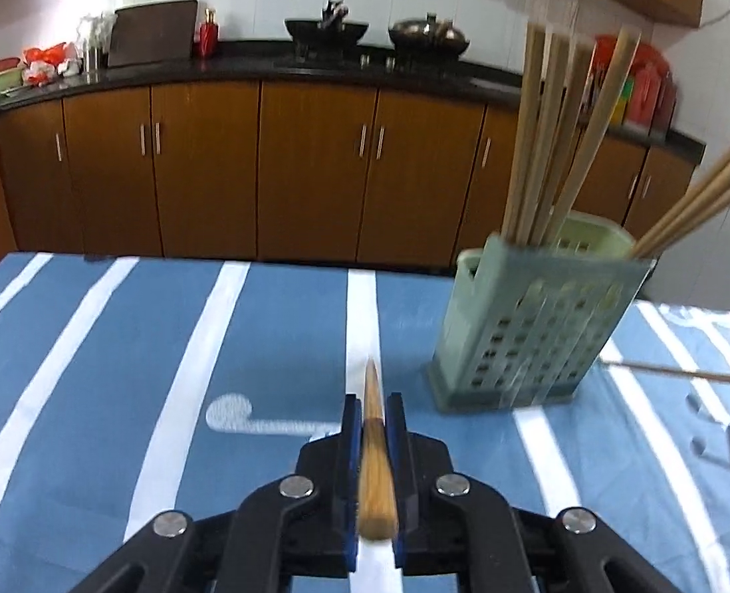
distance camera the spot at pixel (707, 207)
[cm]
17.9 cm.
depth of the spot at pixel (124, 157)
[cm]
119.9 cm.
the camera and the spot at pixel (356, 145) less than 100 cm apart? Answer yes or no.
No.
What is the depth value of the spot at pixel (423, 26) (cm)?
125.1 cm.
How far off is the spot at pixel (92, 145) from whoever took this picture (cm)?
114.7 cm.
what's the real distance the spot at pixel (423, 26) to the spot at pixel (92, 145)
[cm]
126.6 cm.
